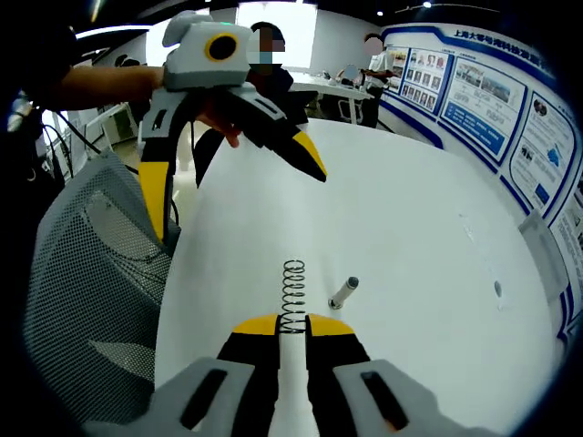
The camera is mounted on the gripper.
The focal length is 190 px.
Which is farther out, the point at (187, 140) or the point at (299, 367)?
point at (187, 140)
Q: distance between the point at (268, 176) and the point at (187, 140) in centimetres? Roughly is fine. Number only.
252
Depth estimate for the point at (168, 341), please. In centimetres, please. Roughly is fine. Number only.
15
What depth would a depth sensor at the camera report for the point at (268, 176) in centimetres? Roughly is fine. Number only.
35
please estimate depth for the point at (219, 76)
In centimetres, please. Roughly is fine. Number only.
12
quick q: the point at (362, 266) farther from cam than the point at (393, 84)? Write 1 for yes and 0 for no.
0
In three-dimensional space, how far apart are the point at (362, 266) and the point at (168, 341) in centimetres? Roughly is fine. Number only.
26
